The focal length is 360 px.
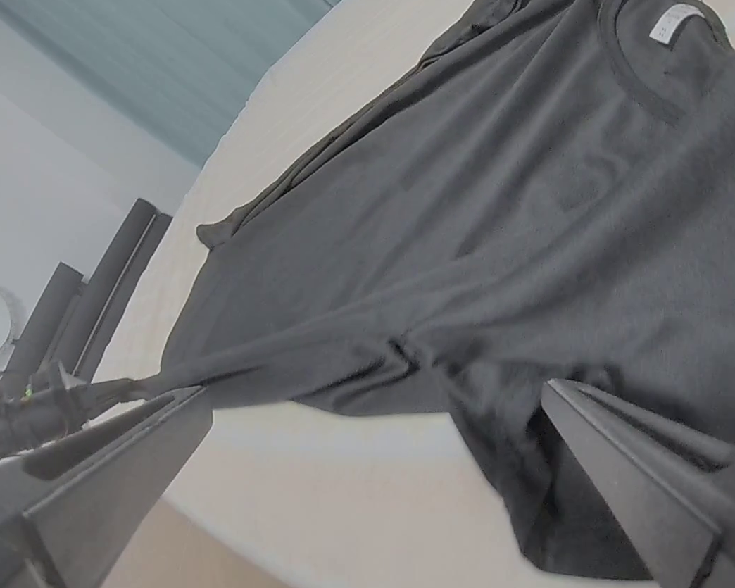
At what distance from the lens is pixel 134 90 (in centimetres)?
190.7

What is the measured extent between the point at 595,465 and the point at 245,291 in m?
0.342

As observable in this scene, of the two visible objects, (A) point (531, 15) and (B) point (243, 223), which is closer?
(A) point (531, 15)

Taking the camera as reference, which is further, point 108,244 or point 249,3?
point 108,244

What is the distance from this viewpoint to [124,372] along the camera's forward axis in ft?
1.991

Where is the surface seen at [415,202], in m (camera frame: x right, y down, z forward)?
(0.031, -0.058, 0.228)

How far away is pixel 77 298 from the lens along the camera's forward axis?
1853 millimetres

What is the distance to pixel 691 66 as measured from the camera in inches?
4.48

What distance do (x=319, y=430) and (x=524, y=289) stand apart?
137 millimetres

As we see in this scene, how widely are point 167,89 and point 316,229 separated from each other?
7.625ft

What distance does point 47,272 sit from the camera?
1.921m

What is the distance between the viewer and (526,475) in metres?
0.118

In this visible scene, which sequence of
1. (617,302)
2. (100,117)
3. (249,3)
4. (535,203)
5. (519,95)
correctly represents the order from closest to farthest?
(617,302) < (535,203) < (519,95) < (249,3) < (100,117)

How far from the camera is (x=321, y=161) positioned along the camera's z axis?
1.179ft

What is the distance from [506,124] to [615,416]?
0.178 meters

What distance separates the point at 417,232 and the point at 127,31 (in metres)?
2.386

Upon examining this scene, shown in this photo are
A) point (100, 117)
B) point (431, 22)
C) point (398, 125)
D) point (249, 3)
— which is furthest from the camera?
point (100, 117)

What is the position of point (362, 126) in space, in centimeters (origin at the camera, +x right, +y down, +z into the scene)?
(-0.5, -15.7, 32.0)

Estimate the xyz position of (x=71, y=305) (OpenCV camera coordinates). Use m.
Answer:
(-1.742, 0.151, 1.823)

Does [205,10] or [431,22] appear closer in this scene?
[431,22]

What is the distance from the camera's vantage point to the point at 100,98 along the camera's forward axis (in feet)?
6.429

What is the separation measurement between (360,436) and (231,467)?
0.416 ft

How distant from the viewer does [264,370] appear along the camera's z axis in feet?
0.877
